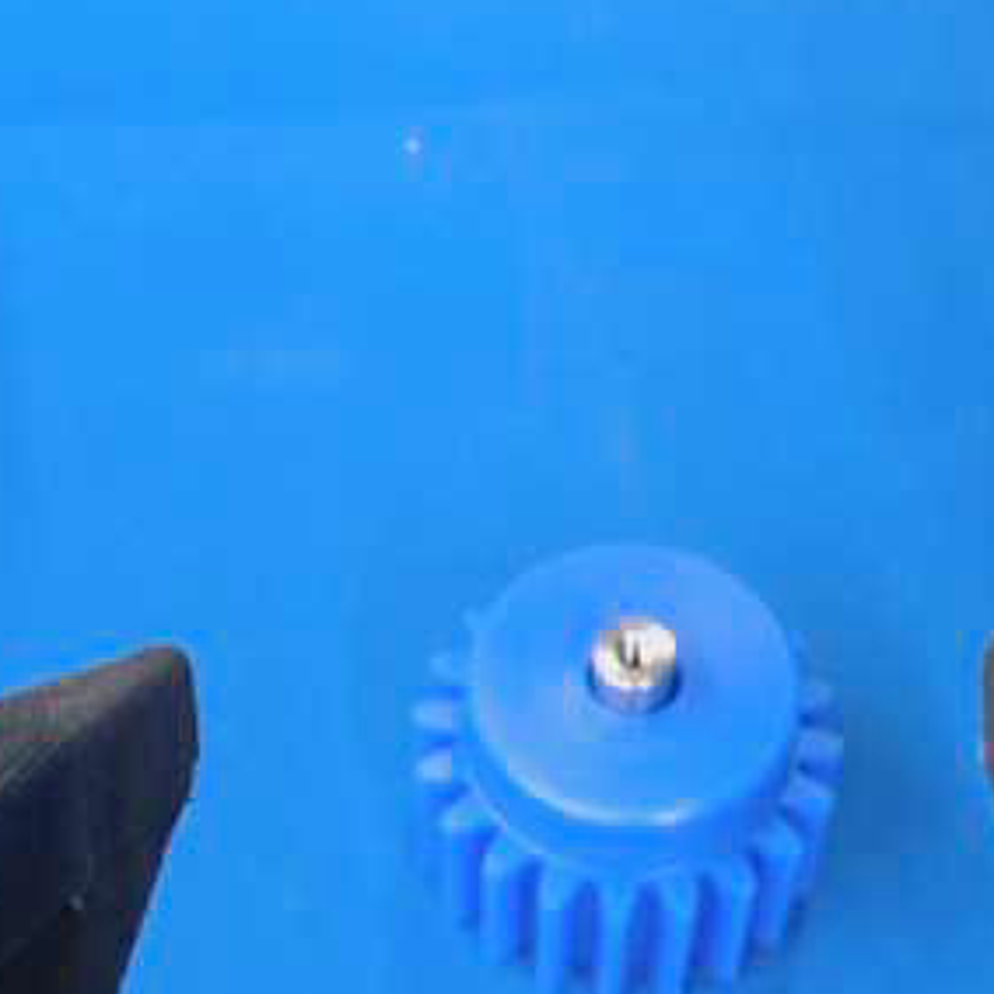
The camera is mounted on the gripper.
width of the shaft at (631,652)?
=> 1.3 centimeters
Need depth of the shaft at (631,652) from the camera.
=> 33.1 centimeters
